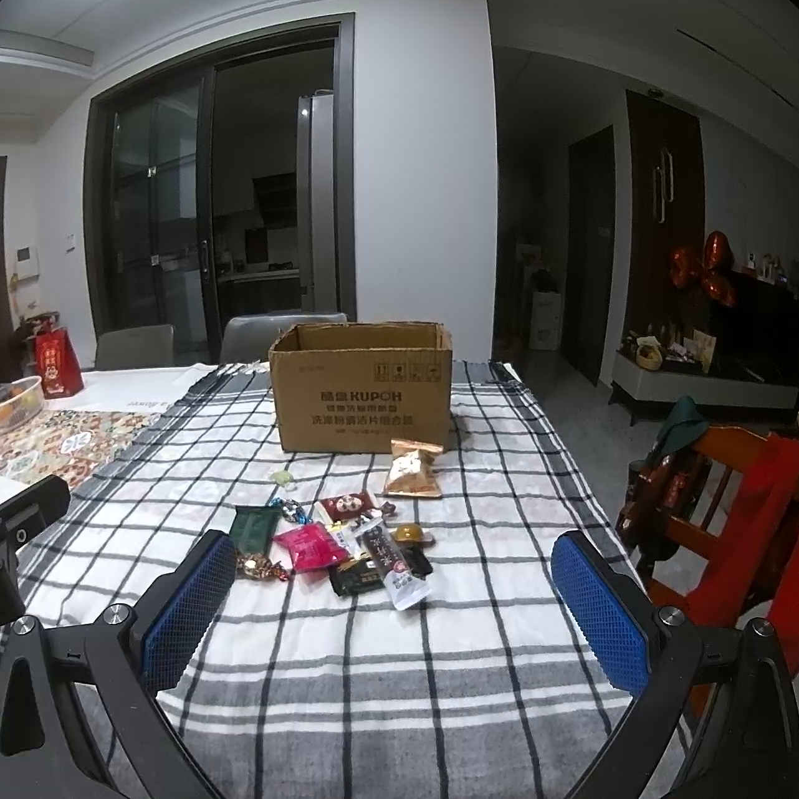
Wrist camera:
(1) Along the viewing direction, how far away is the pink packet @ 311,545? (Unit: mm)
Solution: 326 mm
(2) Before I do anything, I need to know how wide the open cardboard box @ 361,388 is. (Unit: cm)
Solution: 22.8 cm
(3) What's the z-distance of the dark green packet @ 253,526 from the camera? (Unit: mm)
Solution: 371 mm
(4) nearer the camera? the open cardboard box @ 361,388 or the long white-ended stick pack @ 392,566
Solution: the long white-ended stick pack
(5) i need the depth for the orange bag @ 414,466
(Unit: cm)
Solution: 44.2 cm
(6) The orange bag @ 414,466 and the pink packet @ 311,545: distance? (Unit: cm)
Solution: 16.2 cm
